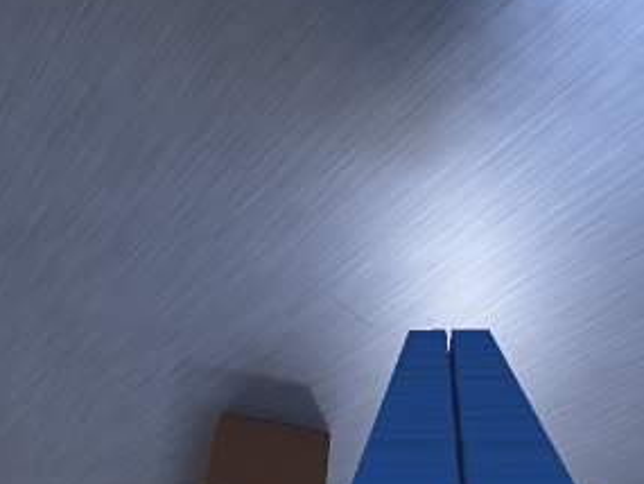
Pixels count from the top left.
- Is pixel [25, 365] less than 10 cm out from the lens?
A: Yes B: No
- B
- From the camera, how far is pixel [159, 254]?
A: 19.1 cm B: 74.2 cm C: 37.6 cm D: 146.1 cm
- A
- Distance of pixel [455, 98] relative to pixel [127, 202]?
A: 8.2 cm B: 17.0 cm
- A
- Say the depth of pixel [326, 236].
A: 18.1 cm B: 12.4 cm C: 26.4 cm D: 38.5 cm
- A
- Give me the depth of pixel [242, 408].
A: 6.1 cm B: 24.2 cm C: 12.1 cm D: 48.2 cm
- B
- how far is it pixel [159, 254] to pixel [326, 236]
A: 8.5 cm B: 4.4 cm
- B
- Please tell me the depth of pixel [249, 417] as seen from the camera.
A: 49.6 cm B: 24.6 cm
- B
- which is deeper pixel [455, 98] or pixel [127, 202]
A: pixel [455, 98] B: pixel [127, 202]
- B
